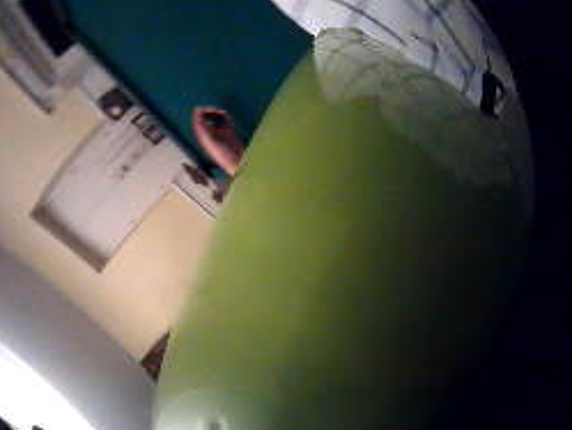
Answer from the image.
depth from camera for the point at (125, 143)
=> 4.9ft
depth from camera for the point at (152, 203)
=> 6.3ft
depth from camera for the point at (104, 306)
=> 5.5ft
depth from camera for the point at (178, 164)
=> 6.5ft
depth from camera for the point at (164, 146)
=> 5.9ft
